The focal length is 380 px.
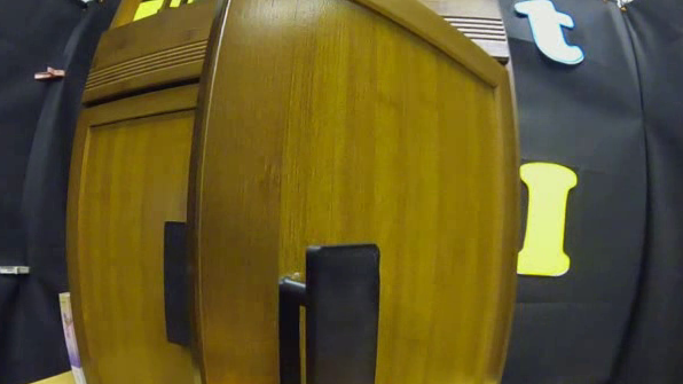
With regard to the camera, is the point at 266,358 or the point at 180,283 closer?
the point at 266,358

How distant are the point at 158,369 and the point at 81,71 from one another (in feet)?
3.49

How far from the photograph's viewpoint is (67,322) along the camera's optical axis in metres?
0.54

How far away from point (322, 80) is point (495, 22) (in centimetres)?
27.9

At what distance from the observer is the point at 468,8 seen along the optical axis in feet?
1.11

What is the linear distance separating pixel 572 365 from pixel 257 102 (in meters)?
1.15

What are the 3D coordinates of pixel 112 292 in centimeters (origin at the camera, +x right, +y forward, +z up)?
(-29.9, 39.4, -14.1)

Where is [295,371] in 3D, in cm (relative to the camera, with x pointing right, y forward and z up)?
(-1.9, 13.3, -8.3)

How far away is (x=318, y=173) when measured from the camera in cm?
16.4

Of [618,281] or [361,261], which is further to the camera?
[618,281]

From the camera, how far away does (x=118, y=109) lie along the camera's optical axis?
417 millimetres

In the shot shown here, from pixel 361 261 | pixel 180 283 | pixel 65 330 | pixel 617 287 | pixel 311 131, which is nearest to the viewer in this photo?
pixel 361 261

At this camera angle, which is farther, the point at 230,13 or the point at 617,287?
the point at 617,287

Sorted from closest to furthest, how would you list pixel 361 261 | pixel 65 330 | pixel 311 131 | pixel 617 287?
pixel 361 261
pixel 311 131
pixel 65 330
pixel 617 287

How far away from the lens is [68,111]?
891 mm

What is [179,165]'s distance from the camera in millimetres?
389

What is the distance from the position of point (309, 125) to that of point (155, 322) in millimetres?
369

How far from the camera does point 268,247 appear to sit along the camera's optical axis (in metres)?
0.14

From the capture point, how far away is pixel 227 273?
4.82 inches

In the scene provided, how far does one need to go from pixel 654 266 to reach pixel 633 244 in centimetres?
10.1

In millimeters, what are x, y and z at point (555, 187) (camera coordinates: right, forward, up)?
(563, 854, 27)

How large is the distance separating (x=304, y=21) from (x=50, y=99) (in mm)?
1170

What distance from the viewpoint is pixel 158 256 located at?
1.257 ft
